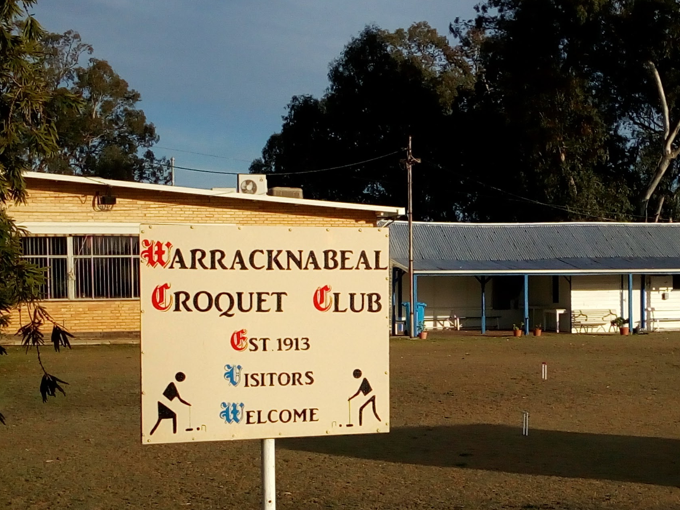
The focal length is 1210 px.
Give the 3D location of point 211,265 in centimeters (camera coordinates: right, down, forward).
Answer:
(-49, 4, 469)

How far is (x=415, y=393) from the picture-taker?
21.0 meters

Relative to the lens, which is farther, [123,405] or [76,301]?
[76,301]

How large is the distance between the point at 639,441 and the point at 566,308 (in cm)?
2839

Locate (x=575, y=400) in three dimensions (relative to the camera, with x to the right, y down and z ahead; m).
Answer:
(3.83, 2.35, 19.36)

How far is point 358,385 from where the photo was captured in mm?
4829

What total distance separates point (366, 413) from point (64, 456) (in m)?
9.66

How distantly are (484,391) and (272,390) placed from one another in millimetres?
16753

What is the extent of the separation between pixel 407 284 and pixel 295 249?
36574 millimetres

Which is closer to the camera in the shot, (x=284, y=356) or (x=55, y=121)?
(x=284, y=356)

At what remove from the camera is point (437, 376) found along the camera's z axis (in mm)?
24371

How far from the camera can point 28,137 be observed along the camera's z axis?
7.54 meters

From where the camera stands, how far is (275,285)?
4.77 metres

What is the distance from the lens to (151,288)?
15.1ft

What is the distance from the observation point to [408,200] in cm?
4299

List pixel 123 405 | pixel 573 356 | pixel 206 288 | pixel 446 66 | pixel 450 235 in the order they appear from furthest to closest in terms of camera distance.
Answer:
pixel 446 66
pixel 450 235
pixel 573 356
pixel 123 405
pixel 206 288

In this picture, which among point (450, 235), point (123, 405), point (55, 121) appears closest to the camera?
point (55, 121)

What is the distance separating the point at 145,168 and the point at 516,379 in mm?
48482

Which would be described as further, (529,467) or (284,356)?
(529,467)

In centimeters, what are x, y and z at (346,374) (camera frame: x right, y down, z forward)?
(2, 48, 483)

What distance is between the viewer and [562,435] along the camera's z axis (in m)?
15.1

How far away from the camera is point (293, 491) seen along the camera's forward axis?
11.3 meters

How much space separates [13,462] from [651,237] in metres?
35.3
